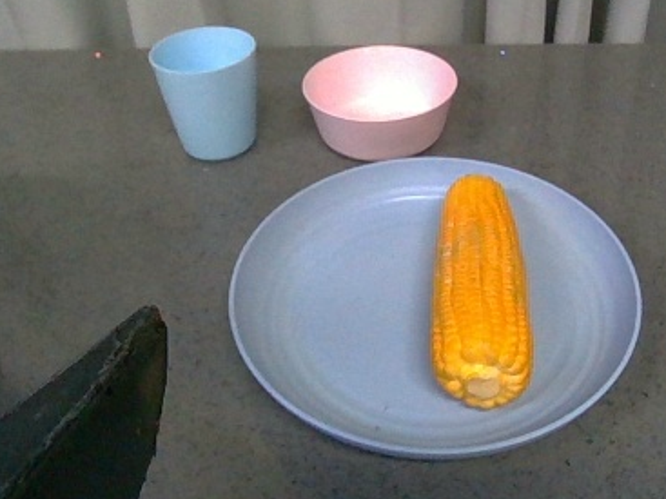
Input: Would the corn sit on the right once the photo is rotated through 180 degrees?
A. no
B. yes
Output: A
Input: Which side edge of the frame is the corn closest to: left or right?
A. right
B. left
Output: A
